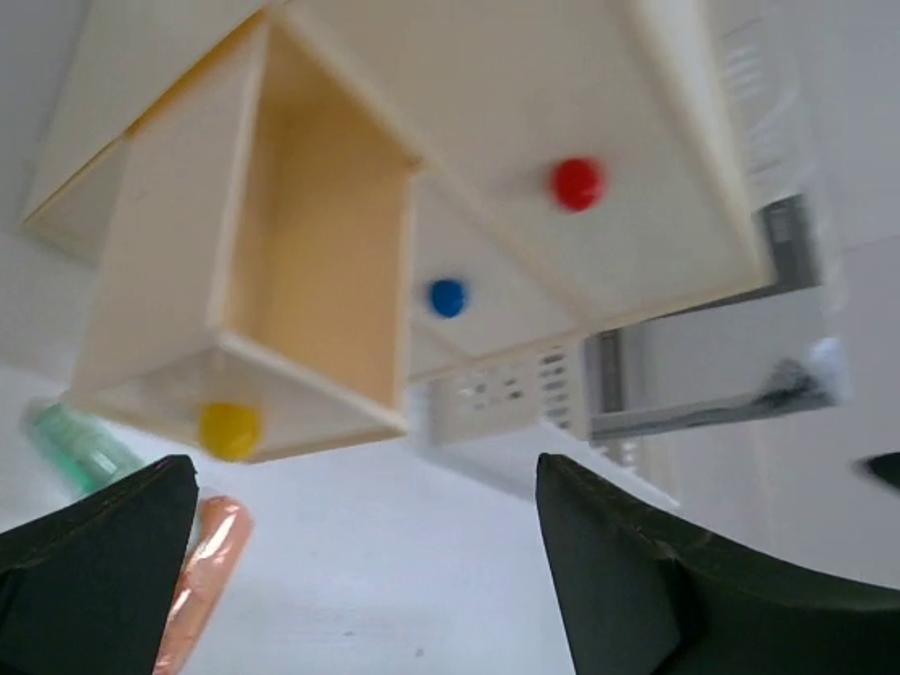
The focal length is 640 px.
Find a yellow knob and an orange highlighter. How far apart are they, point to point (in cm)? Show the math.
Yellow knob: pixel (227, 425), depth ≈ 18.3 cm
Orange highlighter: pixel (224, 518), depth ≈ 30.1 cm
Gap in the image plane ≈ 5.8 cm
Depth gap = 30.1 - 18.3 = 11.8 cm
Total distance = sqrt(gap in the image plane^2 + depth gap^2) = sqrt(5.8^2 + 11.8^2) = 13.1 cm
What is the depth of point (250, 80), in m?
0.176
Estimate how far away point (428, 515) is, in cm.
45.4
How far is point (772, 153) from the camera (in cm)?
46.7
